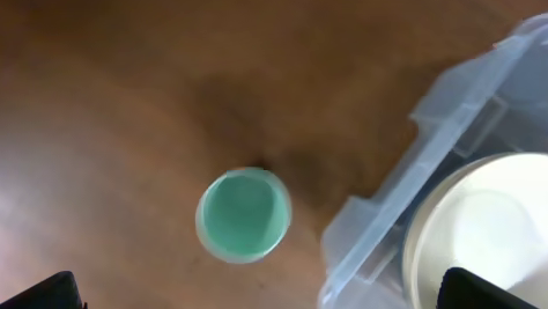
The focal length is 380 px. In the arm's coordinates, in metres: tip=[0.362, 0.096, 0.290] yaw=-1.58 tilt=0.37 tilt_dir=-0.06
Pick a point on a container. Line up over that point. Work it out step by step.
Container: at (537, 97)
Spot straight below the gripper: (257, 164)
Gap right in the image ~ 0.256 m
Gap up in the image ~ 0.070 m
Image right, in the arm's axes = (cos(yaw), sin(yaw)) = (cos(-1.58), sin(-1.58)) = (-0.009, -1.000)
Image up, in the arm's axes = (-sin(yaw), cos(yaw)) = (1.000, -0.009)
Move = gap right * image right + gap up * image up = 0.256 * (-0.009, -1.000) + 0.070 * (1.000, -0.009) = (0.068, -0.257) m
Goal = tip + move = (0.362, 0.096) + (0.068, -0.257) = (0.430, -0.161) m
Length of the move = sqrt(0.068**2 + (-0.257)**2) = 0.266 m
Lined up before moving (within 0.02 m)? 0.266 >= 0.02, so no
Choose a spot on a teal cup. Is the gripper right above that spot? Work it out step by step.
Teal cup: at (244, 208)
Spot straight below the gripper: (257, 164)
Gap right in the image ~ -0.013 m
Gap up in the image ~ -0.041 m
Image right, in the arm's axes = (cos(yaw), sin(yaw)) = (cos(-1.58), sin(-1.58)) = (-0.009, -1.000)
Image up, in the arm's axes = (-sin(yaw), cos(yaw)) = (1.000, -0.009)
Move = gap right * image right + gap up * image up = -0.013 * (-0.009, -1.000) + (-0.041) * (1.000, -0.009) = (-0.041, 0.013) m
Goal = tip + move = (0.362, 0.096) + (-0.041, 0.013) = (0.321, 0.109) m
Length of the move = sqrt((-0.041)**2 + 0.013**2) = 0.043 m
Lined up (within 0.02 m)? 0.043 >= 0.02, so no
